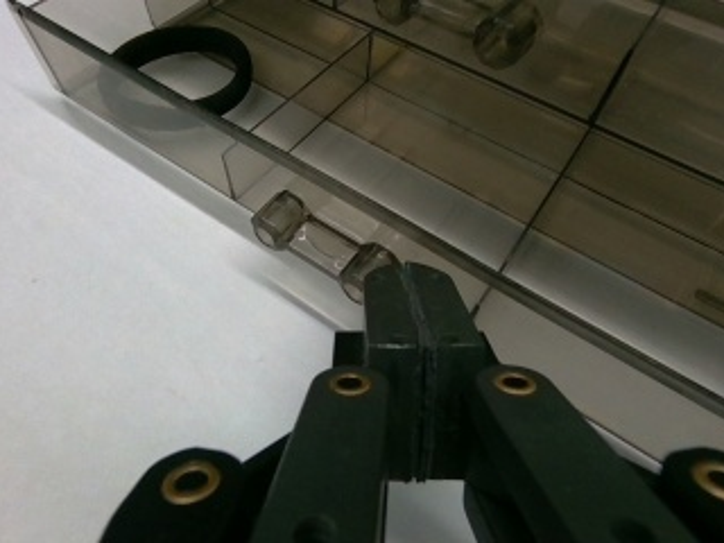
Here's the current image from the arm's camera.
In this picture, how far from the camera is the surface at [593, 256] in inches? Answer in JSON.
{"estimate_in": 5.3}
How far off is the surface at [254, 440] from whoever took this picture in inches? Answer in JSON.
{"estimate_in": 4.2}
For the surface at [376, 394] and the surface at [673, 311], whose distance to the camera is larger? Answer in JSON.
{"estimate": "surface at [673, 311]"}
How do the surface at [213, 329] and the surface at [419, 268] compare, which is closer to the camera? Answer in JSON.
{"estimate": "surface at [419, 268]"}
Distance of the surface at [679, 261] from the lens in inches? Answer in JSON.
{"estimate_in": 5.3}
